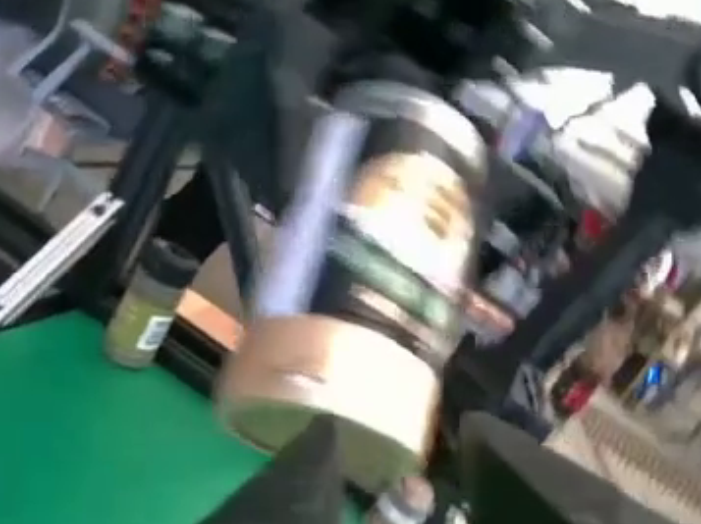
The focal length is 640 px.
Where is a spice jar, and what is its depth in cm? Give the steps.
Pixel: (140, 324)
Endpoints: (119, 364), (177, 248)
Size in pixels = sqrt((177 - 119)^2 + (364 - 248)^2) = 130 px
True size ≈ 11.0 cm
Depth = focal length * true size / size in pixels = 640 * 11.0 / 130 = 54.2 cm
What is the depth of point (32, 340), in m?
0.50
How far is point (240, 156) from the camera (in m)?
0.23
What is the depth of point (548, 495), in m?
0.08
